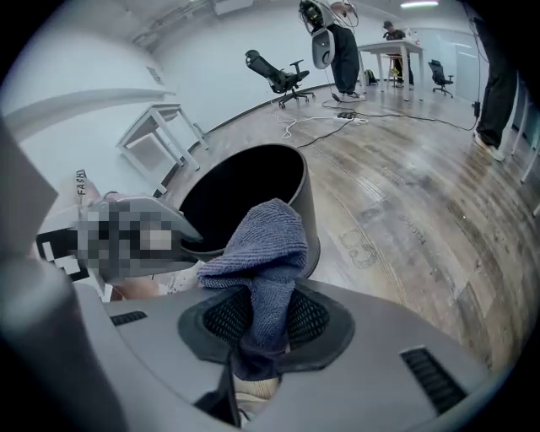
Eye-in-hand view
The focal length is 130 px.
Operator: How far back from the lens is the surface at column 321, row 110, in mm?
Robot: Somewhere near 1055 mm.
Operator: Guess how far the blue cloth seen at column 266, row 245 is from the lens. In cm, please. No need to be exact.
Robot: 7 cm from the camera.
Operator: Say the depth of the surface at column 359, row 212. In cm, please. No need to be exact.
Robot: 33 cm.
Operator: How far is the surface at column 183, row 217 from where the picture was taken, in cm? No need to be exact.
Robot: Depth: 14 cm.
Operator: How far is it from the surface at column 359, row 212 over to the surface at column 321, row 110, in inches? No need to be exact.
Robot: It comes to 52 in.
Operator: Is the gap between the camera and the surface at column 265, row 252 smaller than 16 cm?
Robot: Yes
